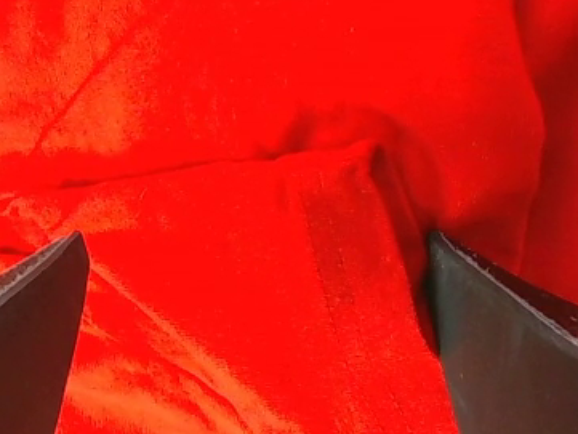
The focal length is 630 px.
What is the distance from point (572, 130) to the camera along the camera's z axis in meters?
0.14

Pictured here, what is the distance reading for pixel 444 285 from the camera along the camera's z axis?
139mm

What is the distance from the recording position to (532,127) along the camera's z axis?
134 millimetres

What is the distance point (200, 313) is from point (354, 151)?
6.3 centimetres

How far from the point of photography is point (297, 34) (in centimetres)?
15.0

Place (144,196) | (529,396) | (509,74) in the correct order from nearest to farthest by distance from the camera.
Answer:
(529,396)
(509,74)
(144,196)

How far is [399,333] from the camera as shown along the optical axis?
152 mm

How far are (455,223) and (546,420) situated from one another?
0.204 ft

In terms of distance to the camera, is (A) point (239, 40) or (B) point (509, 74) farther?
(A) point (239, 40)

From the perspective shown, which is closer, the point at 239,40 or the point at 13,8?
the point at 239,40

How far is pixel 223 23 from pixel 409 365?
96 millimetres

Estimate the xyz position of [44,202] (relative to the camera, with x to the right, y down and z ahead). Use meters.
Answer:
(-0.080, -0.005, 0.202)

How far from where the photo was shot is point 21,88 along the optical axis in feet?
0.63

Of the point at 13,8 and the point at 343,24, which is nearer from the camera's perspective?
the point at 343,24

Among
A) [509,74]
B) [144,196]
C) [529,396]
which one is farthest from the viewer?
[144,196]

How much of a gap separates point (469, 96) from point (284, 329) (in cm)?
7.4

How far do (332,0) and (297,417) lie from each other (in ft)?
0.35

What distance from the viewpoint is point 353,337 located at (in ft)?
0.51

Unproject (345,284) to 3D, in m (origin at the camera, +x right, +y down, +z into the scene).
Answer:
(0.013, 0.016, 0.155)

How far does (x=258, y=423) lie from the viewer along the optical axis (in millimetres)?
176

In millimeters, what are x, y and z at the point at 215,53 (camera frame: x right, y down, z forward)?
(-19, -43, 160)

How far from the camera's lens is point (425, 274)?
0.499 ft
